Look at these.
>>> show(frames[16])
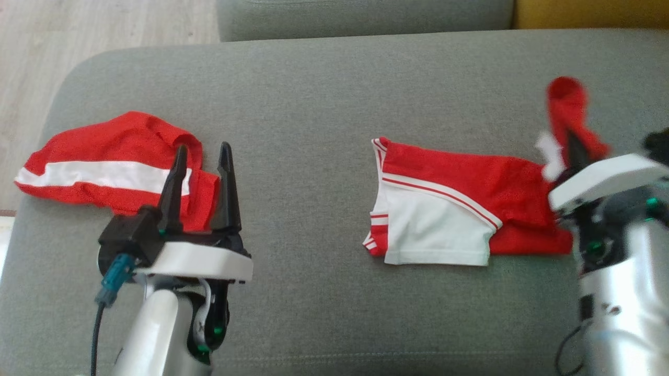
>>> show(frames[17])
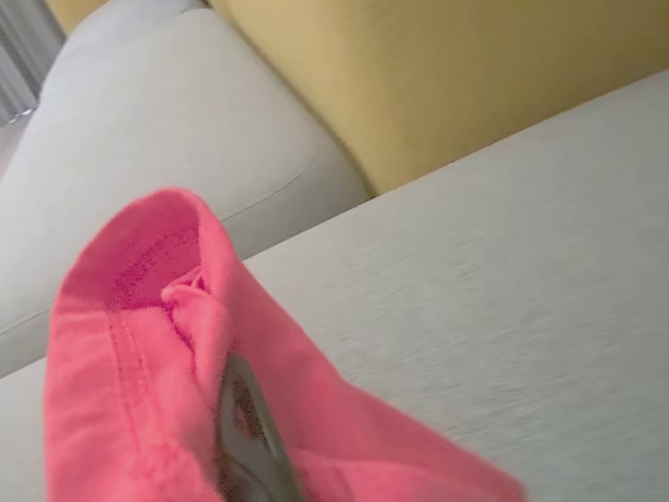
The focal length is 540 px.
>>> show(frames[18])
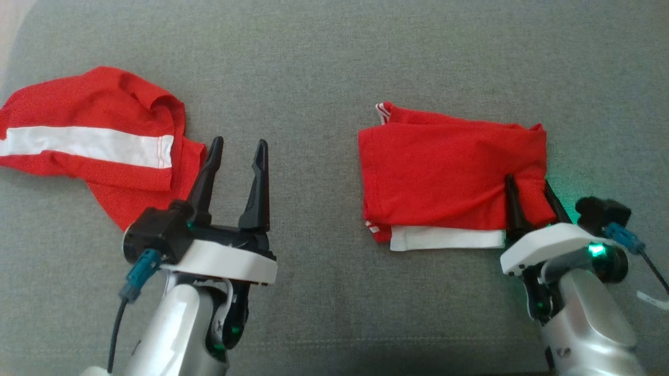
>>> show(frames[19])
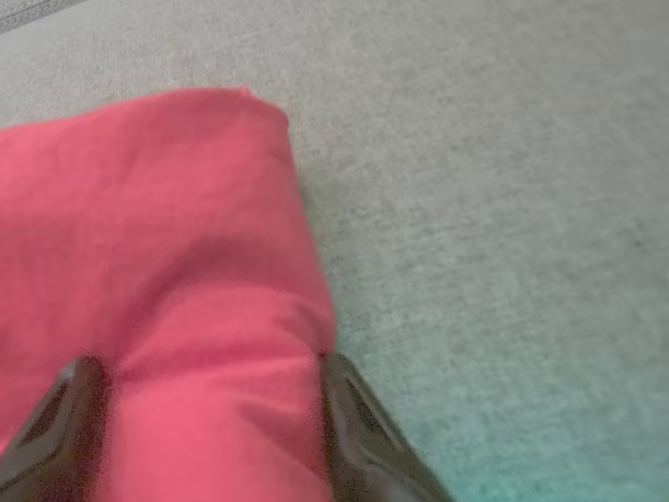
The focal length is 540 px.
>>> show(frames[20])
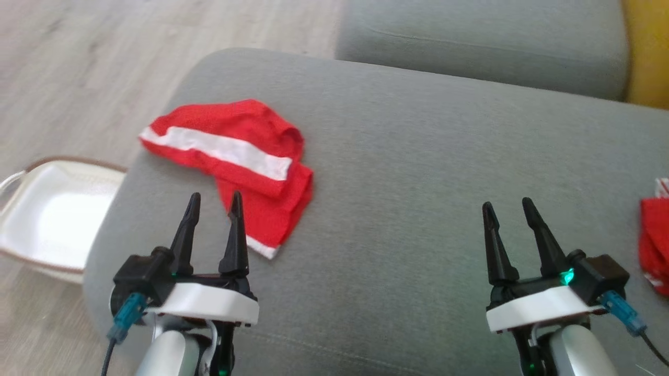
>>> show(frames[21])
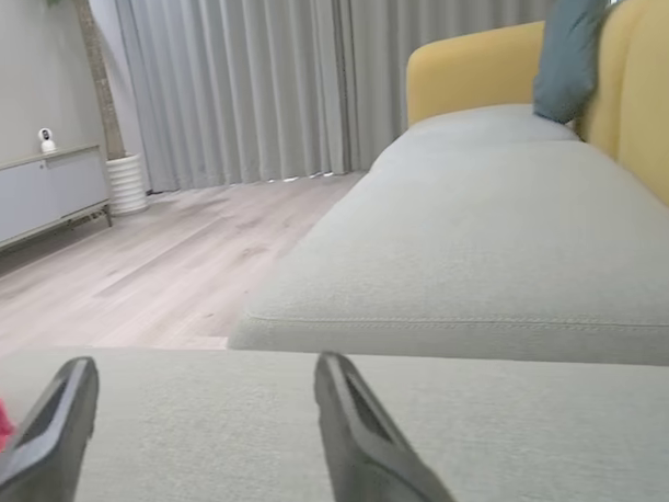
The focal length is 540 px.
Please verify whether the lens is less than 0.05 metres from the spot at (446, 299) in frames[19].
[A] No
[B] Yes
[A] No
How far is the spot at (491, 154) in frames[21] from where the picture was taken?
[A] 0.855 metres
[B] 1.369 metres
[B] 1.369 metres
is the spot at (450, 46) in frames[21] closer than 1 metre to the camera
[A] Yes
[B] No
[B] No
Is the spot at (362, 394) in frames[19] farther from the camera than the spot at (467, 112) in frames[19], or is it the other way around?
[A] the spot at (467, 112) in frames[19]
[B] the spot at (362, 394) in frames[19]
[A] the spot at (467, 112) in frames[19]
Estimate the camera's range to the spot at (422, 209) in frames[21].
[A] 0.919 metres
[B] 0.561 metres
[A] 0.919 metres
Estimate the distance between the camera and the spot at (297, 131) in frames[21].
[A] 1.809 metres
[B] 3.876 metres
[B] 3.876 metres
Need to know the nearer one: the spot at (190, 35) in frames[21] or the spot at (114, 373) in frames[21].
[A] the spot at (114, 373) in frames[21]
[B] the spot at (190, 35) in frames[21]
[A] the spot at (114, 373) in frames[21]
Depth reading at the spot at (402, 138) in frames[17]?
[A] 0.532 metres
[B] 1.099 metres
[A] 0.532 metres
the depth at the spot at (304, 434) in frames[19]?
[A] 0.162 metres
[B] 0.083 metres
[B] 0.083 metres
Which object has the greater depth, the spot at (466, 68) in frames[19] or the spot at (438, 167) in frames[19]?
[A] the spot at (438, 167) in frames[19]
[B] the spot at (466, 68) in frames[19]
[B] the spot at (466, 68) in frames[19]
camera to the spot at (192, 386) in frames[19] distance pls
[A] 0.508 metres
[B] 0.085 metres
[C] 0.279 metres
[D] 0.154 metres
[B] 0.085 metres
